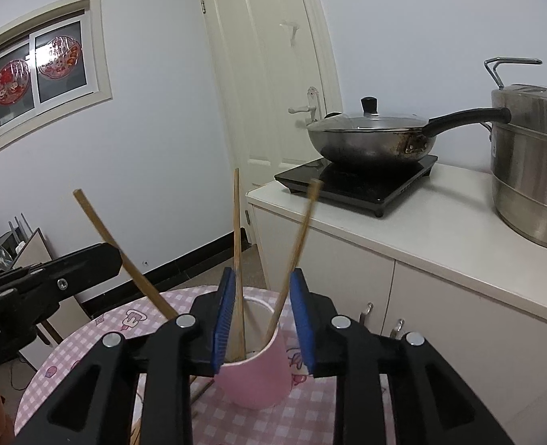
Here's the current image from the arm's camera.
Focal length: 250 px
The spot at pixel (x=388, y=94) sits 0.660 m from the camera.
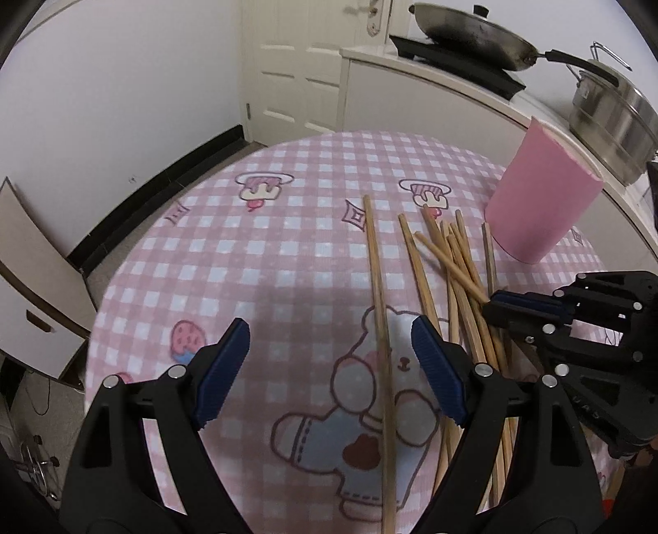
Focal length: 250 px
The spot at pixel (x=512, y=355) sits 0.134 m from the camera.
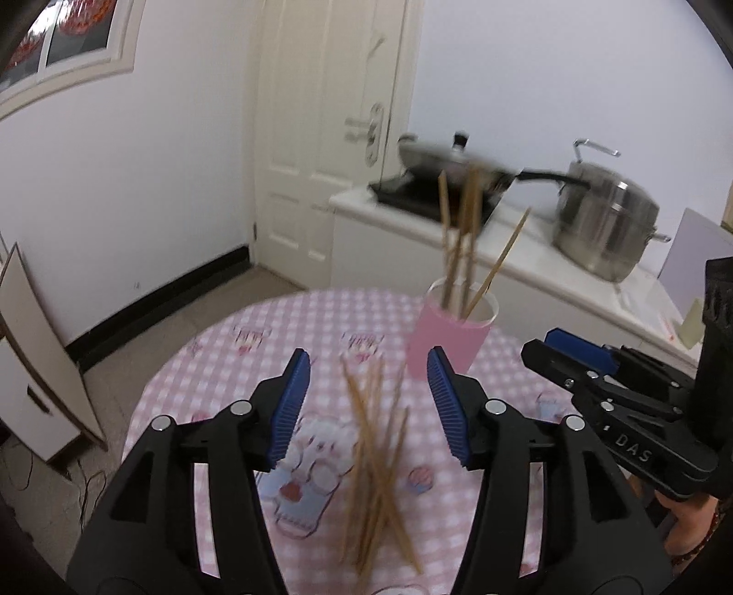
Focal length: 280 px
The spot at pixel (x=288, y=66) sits 1.026 m from the camera.
